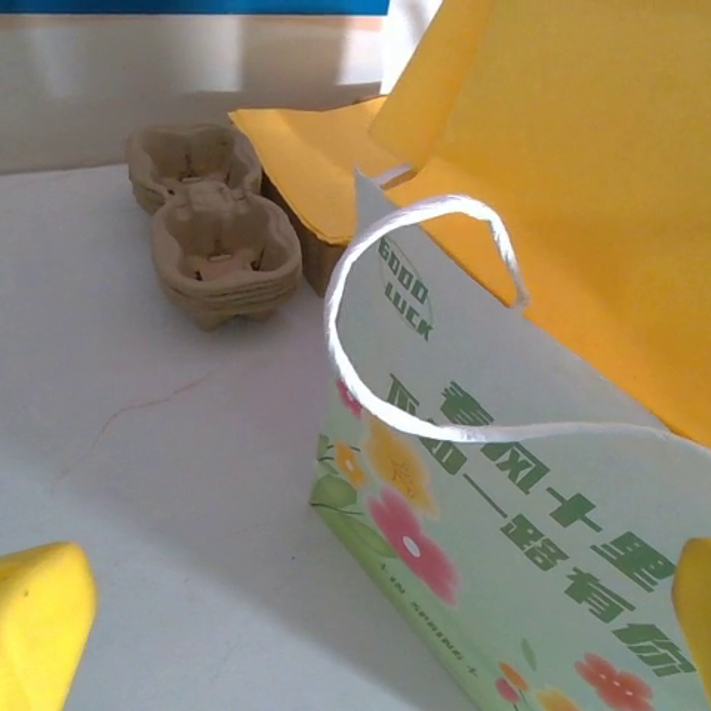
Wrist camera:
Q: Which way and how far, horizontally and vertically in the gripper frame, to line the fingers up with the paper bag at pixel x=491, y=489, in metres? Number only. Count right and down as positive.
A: 0.039, 0.059
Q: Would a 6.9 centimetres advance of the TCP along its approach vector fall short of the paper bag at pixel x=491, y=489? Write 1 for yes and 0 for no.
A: 1
